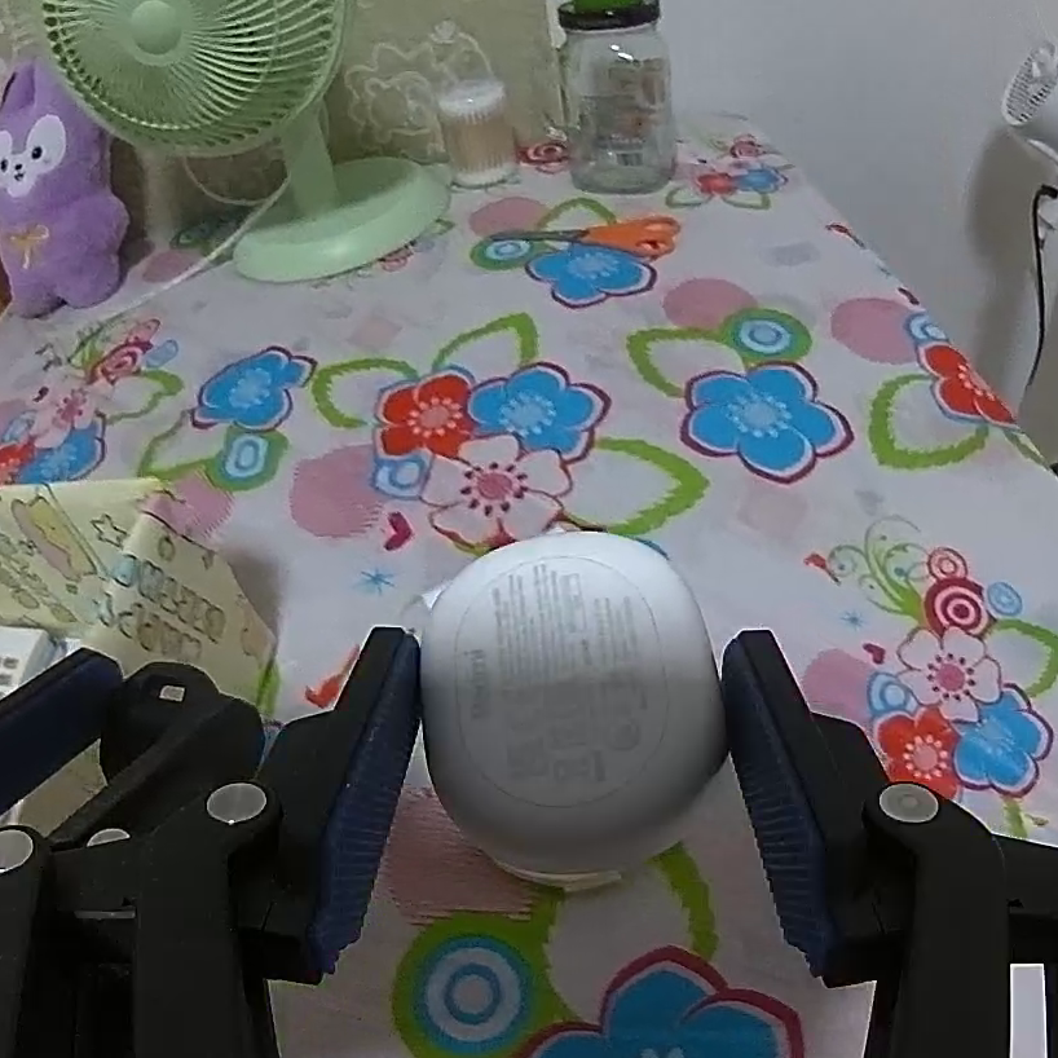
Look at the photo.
Comparing the jar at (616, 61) and the white charger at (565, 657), the physically smaller object is the white charger.
In terms of distance from the viewer, the jar is, compared with the white charger, farther.
Vertical direction in the photo, the jar to the white charger: down.
